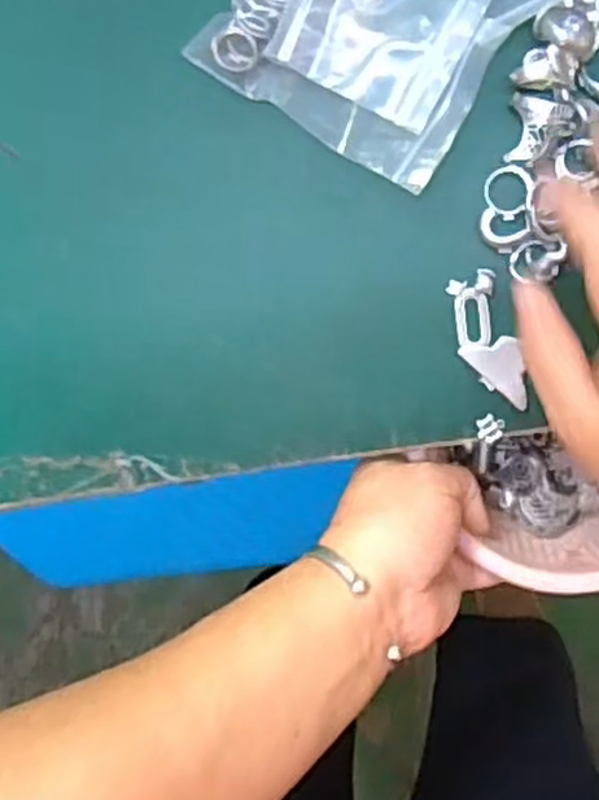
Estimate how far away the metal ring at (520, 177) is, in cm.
37.1
